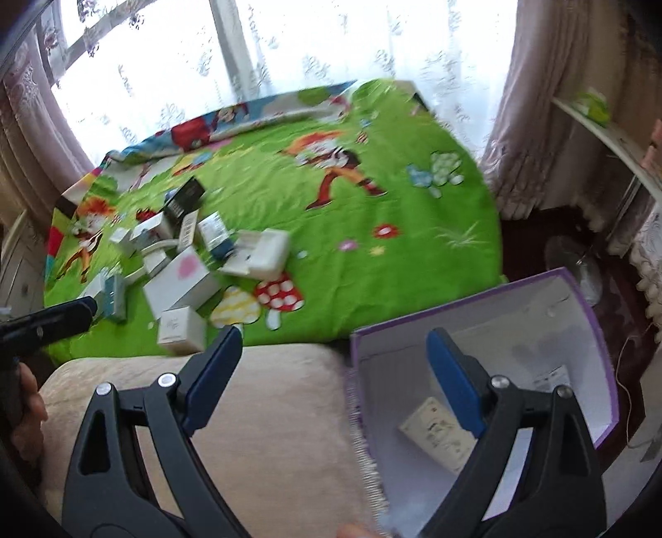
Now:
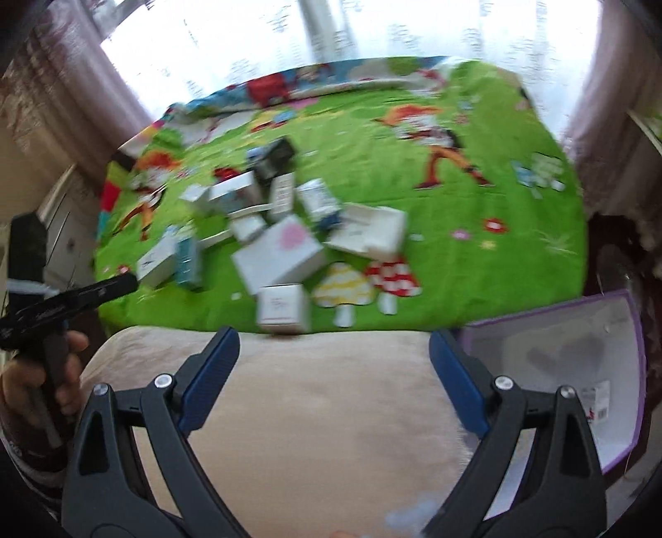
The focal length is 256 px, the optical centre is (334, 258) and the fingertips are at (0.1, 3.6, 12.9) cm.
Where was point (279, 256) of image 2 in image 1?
[176, 284]
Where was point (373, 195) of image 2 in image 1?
[265, 221]
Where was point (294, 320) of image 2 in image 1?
[184, 337]
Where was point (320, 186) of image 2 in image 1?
[216, 218]
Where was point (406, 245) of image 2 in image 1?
[289, 262]
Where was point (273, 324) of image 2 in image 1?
[168, 342]
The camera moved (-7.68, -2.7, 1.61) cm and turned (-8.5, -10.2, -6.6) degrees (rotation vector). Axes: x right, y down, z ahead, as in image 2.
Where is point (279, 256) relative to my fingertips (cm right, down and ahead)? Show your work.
In image 1: (176, 284)
Lens distortion: too large to triangulate
Depth ≈ 26.9 cm
Right of the camera = (x - centre x) × depth / focal length = (279 - 334) × 26.9 / 256 = -5.8 cm
Down from the camera = (y - centre y) × depth / focal length = (256 - 258) × 26.9 / 256 = -0.2 cm
Offset = (right, down, depth) - fingertips = (-5.8, -0.2, 26.9) - (0.1, 3.6, 12.9) = (-5.9, -3.8, 14.0) cm
Would the fingertips close on that exact spot? no
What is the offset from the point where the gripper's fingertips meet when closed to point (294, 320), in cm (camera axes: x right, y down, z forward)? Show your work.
In image 1: (184, 337)
Lens distortion: too large to triangulate
Depth ≈ 22.3 cm
Right of the camera ≈ -3.6 cm
Down from the camera ≈ 5.5 cm
Offset = (right, down, depth) - fingertips = (-3.6, 5.5, 22.3) - (0.1, 3.6, 12.9) = (-3.7, 1.9, 9.4) cm
Would the fingertips close on that exact spot? no
